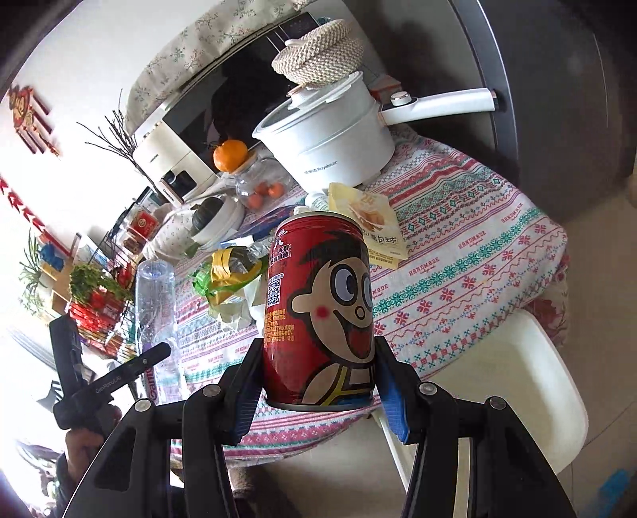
Any idea how far the white electric pot located at [330, 134] is from the red drink can located at [319, 320]?
1. 13.2 inches
2. 6.2 inches

1

Is the width of the red drink can located at [319, 320] above 0.91 inches?
1. No
2. Yes

2

In terms of depth, which comes first from the camera: the white electric pot or the red drink can located at [319, 320]?
1. the red drink can
2. the white electric pot

1

